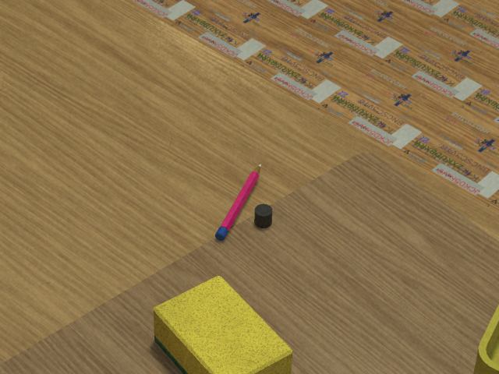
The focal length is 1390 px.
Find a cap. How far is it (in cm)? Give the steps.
Pixel: (263, 216)
Endpoints: (263, 204), (263, 227)
Apparent size = 227 - 204 = 23 px
True size ≈ 2.0 cm
Depth = focal length × true size / apparent size = 1390 × 2.0 / 23 = 120.9 cm
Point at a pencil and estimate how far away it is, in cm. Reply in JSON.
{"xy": [238, 204], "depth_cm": 121.7}
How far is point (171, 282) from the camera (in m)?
1.157
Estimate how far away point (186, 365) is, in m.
1.070
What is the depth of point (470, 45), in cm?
271.8
